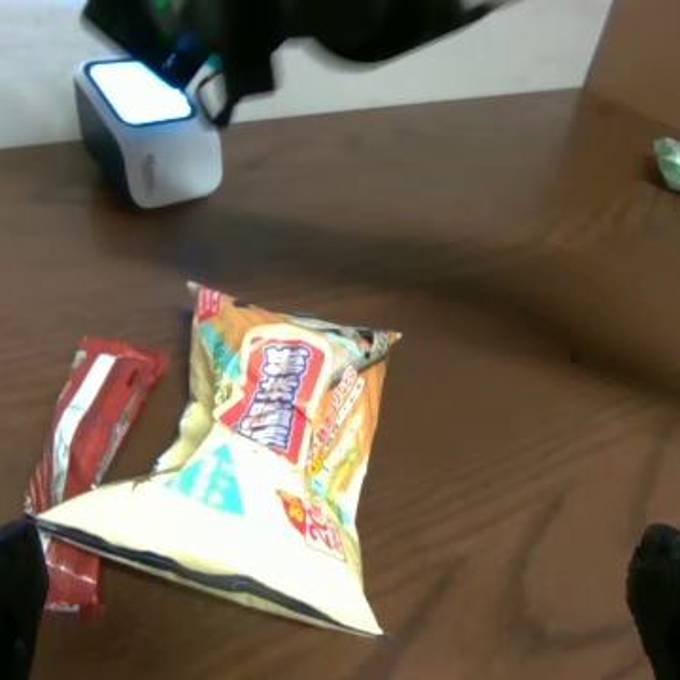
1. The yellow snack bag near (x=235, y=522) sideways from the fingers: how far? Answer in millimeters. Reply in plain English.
36 mm left, more or less.
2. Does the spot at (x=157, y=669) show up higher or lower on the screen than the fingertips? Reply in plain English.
In the photo, the spot at (x=157, y=669) appears lower than the fingertips.
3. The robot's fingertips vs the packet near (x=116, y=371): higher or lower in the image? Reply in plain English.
The robot's fingertips are lower in the image.
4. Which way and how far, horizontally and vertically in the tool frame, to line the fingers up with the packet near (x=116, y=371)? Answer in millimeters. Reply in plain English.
It's 122 mm left and 95 mm down.
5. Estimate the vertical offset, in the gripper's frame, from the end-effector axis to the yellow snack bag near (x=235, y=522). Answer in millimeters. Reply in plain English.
It's 91 mm down.
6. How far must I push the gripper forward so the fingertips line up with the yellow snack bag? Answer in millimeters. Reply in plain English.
Estimated 107 mm.
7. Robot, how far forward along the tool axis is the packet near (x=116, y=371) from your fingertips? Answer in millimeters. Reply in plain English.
231 mm forward.
